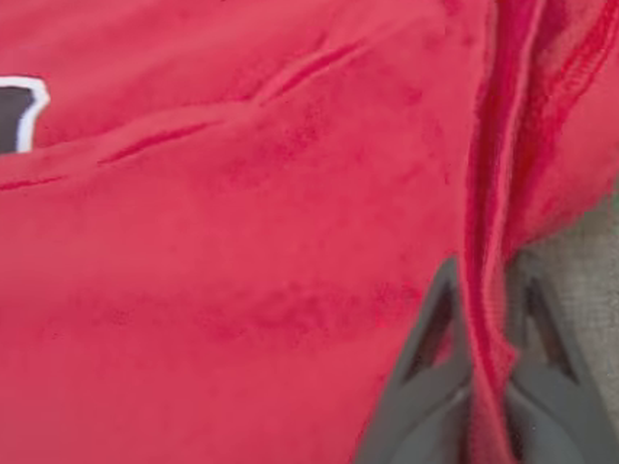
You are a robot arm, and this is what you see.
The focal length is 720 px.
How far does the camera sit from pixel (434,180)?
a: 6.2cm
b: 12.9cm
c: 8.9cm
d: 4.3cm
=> b
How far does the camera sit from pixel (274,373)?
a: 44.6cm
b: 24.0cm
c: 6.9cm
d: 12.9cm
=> d
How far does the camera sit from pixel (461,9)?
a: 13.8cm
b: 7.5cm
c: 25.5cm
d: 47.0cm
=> a
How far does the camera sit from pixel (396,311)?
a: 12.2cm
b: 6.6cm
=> a
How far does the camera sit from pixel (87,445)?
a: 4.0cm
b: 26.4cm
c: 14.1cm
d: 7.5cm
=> c
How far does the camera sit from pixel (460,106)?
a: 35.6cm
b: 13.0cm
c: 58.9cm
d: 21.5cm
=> b
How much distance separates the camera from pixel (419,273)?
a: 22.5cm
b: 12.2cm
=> b
